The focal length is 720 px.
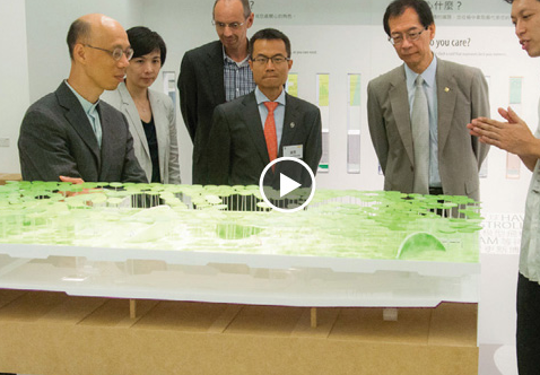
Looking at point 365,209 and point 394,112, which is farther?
point 394,112

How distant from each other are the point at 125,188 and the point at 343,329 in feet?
3.68

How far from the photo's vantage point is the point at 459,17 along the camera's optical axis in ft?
14.5

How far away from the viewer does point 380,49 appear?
4.49 meters

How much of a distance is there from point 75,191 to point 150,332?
2.62 ft

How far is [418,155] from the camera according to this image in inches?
132

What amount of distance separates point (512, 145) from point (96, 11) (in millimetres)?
2904

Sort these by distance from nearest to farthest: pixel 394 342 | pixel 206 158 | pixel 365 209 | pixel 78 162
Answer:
1. pixel 394 342
2. pixel 365 209
3. pixel 78 162
4. pixel 206 158

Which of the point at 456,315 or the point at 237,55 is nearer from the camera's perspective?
the point at 456,315

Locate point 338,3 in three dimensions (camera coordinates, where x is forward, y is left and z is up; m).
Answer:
(4.55, -0.43, 1.16)

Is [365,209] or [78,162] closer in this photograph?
[365,209]

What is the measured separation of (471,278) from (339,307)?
16.3 inches

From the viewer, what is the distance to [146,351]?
211cm

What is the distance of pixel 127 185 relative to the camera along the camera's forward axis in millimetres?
2816

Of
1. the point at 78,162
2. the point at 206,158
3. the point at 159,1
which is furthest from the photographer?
the point at 159,1

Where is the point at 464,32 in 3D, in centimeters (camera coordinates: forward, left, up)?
(442, -121, 96)

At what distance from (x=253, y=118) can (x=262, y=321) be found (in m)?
1.55

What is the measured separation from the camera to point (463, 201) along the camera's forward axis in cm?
246

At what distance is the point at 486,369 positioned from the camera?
416cm

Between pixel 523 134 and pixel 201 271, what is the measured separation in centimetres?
122

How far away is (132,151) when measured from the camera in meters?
3.23

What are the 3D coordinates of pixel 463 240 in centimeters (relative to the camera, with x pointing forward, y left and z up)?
(219, -59, -16)

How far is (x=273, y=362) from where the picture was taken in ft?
6.71
